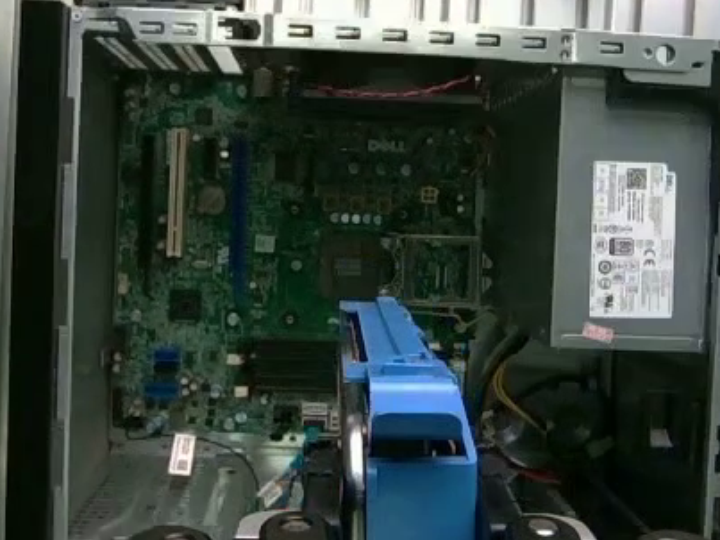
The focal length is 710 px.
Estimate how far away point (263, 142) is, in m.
0.484
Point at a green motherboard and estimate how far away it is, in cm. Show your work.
Position in the image: (277, 206)
Opposite edges: (119, 250), (481, 262)
Size in pixels = √((481 − 119)² + (262 − 250)²) = 362 px
Actual size ≈ 24.6 cm
Distance = focal length × actual size / size in pixels = 710 × 24.6 / 362 = 48.2 cm
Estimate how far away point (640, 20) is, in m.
0.510
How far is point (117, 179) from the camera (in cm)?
47.7
